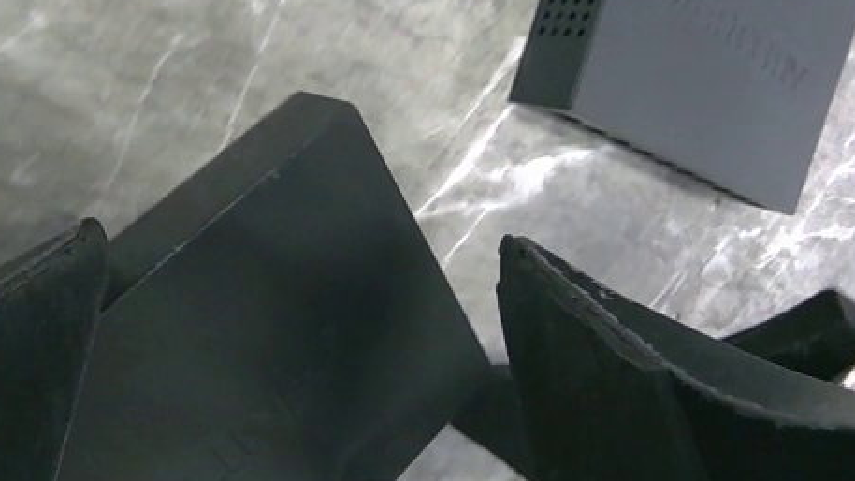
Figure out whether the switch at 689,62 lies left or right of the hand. Right, no doubt.
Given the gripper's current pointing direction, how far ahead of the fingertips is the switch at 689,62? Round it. 10 cm along the approach axis.
